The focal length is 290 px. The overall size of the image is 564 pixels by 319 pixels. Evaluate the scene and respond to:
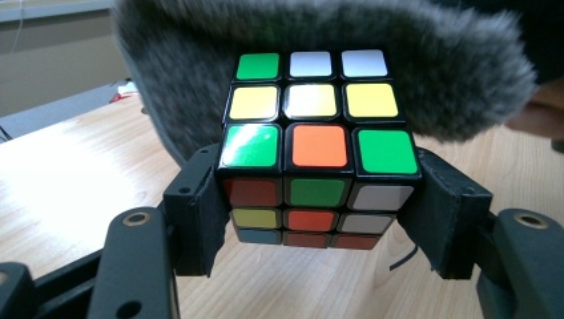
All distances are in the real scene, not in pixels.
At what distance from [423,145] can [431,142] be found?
0.013m

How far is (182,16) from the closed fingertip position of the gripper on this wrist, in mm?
82

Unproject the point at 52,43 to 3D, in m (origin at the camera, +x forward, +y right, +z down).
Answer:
(1.251, -1.002, -0.509)

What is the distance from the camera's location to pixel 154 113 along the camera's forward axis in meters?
0.131

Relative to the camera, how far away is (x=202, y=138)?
0.138m

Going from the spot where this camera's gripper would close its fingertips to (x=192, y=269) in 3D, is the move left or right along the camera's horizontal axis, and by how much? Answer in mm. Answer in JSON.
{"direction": "left", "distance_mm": 34}

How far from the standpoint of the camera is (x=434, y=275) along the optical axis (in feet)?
0.657

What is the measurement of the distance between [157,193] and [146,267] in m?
0.245

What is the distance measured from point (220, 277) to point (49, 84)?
1.540 metres

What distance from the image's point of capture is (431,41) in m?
0.098

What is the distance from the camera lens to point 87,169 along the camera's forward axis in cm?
31.8

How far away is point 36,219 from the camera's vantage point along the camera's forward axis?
0.839 ft

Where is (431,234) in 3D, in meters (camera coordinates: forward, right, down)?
(0.077, 0.040, 0.020)

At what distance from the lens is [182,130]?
0.135 metres

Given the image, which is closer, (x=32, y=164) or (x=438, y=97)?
(x=438, y=97)

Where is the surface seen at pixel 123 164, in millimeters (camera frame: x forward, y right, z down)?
(324, -179, 5)

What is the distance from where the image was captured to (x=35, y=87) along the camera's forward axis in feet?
4.109

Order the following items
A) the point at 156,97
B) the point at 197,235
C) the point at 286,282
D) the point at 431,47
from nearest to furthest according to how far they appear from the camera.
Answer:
the point at 197,235
the point at 431,47
the point at 156,97
the point at 286,282

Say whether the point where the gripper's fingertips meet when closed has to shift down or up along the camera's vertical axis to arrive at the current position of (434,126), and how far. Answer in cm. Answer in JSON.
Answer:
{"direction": "up", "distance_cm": 2.1}

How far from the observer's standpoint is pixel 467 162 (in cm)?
30.6

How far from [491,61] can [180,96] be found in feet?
0.391

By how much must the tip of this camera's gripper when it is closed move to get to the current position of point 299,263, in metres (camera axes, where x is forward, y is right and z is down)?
(0.097, 0.004, 0.069)

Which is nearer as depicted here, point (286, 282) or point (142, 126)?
point (286, 282)

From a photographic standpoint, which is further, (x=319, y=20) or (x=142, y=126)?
(x=142, y=126)

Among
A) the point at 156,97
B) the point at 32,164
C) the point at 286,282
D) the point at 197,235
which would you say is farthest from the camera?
the point at 32,164

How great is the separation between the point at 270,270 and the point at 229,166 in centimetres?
14.9

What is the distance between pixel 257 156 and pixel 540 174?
1.105ft
